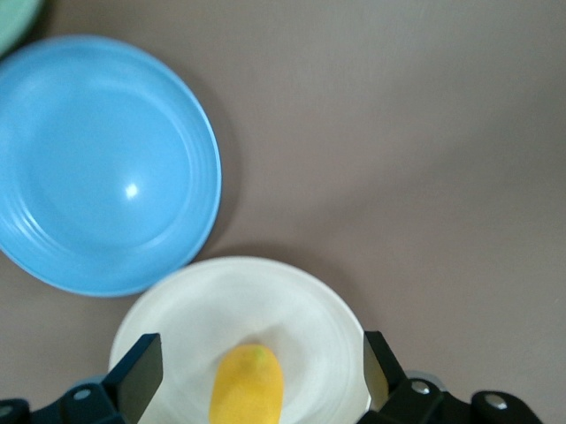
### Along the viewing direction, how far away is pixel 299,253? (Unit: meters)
That's 0.300 m.

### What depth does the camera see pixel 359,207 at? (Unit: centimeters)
29.4 cm or so.

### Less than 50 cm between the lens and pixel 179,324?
Yep

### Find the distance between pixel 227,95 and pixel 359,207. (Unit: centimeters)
The distance is about 14.4 cm.

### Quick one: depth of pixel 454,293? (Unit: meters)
0.308 m from the camera.

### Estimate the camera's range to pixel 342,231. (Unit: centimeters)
Its depth is about 29.7 cm.

